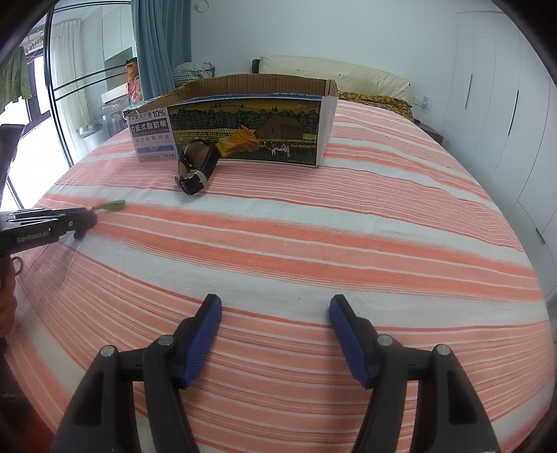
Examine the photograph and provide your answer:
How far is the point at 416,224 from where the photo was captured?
0.562 ft

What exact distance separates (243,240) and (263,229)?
0.019 m

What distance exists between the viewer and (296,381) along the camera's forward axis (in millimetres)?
91

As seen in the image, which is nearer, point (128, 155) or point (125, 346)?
point (125, 346)

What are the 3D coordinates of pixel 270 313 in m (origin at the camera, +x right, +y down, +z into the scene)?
(-0.002, 0.041, 0.119)

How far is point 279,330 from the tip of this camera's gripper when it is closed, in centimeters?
2.2

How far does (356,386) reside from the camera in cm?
8.7

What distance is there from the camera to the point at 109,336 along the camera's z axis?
0.323ft

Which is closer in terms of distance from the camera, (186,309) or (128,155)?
(186,309)

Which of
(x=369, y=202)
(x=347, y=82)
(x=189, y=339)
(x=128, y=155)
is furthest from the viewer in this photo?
(x=347, y=82)

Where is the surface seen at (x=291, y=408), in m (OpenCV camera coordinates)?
(0.008, 0.082, 0.081)

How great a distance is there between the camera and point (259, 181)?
0.215 m

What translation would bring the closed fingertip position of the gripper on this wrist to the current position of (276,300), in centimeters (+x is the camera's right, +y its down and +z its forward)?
(0.0, -0.1, -0.5)

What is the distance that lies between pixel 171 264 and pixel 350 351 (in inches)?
5.02

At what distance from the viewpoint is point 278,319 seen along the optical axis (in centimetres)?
11.6

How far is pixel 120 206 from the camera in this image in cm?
19.1

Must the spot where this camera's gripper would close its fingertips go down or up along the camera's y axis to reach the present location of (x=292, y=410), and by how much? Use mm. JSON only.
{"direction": "down", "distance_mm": 46}

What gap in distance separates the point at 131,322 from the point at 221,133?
0.705ft

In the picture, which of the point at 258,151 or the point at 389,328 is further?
the point at 258,151

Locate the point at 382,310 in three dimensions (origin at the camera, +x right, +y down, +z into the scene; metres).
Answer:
(0.067, 0.044, 0.117)

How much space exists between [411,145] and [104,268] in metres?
0.496

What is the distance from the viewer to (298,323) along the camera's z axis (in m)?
0.114

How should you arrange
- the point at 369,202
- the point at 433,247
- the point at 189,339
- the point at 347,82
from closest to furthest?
the point at 189,339 < the point at 433,247 < the point at 369,202 < the point at 347,82

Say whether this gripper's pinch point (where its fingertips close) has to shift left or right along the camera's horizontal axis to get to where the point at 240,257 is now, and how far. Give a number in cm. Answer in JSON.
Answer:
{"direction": "left", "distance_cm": 2.5}

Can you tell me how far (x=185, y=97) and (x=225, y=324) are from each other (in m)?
0.439

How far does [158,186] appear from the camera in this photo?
0.704 feet

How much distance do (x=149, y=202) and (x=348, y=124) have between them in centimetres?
38.6
